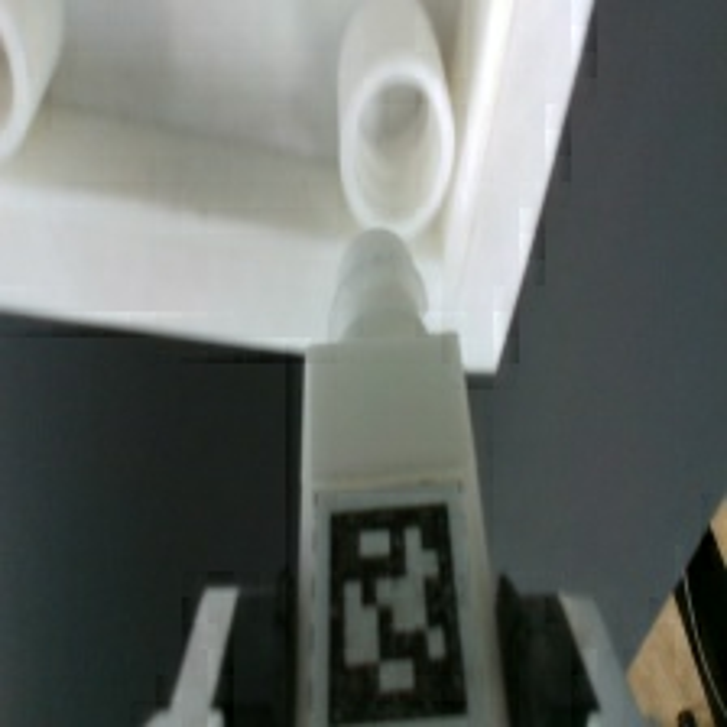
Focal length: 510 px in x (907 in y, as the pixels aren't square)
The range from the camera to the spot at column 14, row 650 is 28.3 centimetres.
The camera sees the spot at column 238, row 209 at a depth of 15.7 centimetres.
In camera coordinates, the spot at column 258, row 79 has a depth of 16.3 centimetres.
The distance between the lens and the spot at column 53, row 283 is 15.8 centimetres.
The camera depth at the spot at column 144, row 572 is 26.2 centimetres.
